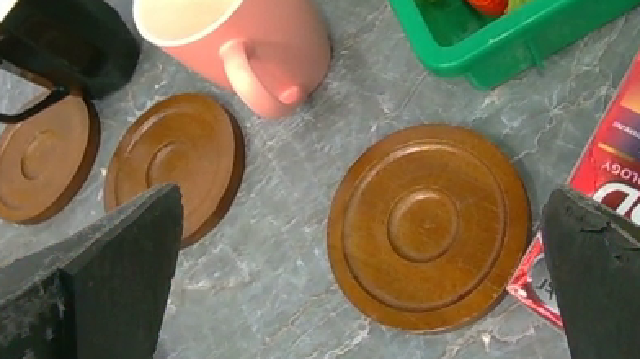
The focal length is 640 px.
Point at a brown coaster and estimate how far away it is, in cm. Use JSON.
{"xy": [430, 208], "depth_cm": 33.4}
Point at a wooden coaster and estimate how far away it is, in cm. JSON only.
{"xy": [41, 159], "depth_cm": 48.8}
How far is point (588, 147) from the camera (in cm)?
27.8
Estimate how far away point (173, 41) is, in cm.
32.6
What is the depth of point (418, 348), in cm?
31.5
